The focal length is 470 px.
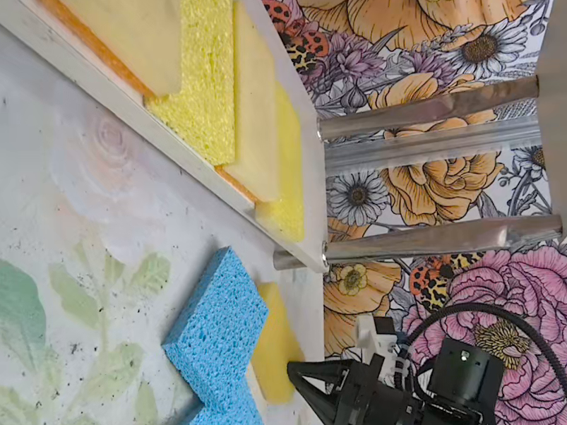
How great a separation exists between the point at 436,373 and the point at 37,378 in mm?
383

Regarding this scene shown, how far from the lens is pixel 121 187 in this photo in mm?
331

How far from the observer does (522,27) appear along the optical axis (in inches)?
27.88

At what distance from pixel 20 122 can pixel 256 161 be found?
139 millimetres

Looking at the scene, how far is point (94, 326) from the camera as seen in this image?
0.286 meters

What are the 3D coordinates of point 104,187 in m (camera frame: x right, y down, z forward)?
(-0.112, -0.013, 0.315)

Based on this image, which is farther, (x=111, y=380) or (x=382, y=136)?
(x=382, y=136)

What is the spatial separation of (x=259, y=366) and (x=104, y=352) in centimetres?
24.9

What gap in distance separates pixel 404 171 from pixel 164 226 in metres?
0.696

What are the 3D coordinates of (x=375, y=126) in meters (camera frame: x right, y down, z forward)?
(0.121, -0.101, 0.617)

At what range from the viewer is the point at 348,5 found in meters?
0.691

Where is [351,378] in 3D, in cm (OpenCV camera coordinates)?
(7.5, 17.0, 49.9)

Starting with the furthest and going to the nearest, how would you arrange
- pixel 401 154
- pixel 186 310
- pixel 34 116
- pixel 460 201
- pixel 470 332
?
1. pixel 401 154
2. pixel 460 201
3. pixel 470 332
4. pixel 186 310
5. pixel 34 116

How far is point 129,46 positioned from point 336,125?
17.53 inches

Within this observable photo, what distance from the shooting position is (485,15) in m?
0.695

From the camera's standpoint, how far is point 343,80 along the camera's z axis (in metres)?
0.827

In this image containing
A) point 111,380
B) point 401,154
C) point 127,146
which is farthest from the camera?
point 401,154

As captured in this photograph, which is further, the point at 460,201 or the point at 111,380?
the point at 460,201

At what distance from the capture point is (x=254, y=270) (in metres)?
0.533

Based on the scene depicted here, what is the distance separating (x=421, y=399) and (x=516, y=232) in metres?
0.203

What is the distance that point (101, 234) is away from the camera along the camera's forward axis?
304 mm

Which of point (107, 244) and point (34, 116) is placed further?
point (107, 244)

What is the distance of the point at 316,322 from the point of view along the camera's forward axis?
2.517ft
